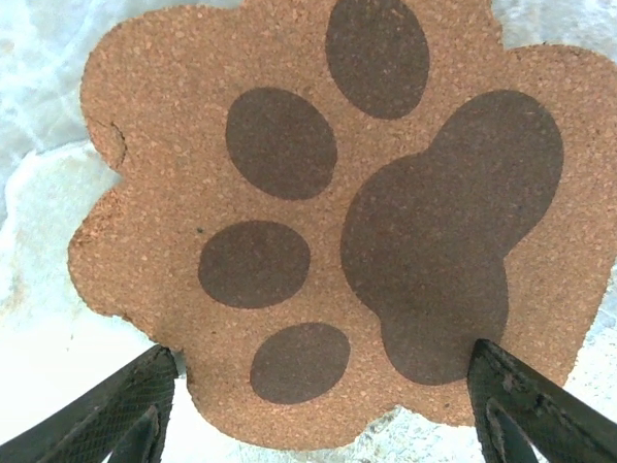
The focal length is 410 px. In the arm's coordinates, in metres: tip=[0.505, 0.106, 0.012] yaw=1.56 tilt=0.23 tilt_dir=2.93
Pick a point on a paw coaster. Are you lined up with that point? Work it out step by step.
Paw coaster: at (320, 205)
Where the gripper would land: (321, 361)
Offset right in the image ≈ 0.000 m
Offset up in the image ≈ 0.039 m
Image right, in the arm's axes = (cos(yaw), sin(yaw)) = (cos(1.56), sin(1.56)) = (0.011, 1.000)
Image up, in the arm's axes = (-sin(yaw), cos(yaw)) = (-1.000, 0.011)
Move = offset right * image right + offset up * image up = 0.000 * (0.011, 1.000) + 0.039 * (-1.000, 0.011) = (-0.039, 0.000) m
Goal = tip + move = (0.505, 0.106) + (-0.039, 0.000) = (0.466, 0.106) m
Distance to move = sqrt((-0.039)^2 + 0.000^2) = 0.039 m
Lined up (within 0.02 m)? 0.039 >= 0.02, so no
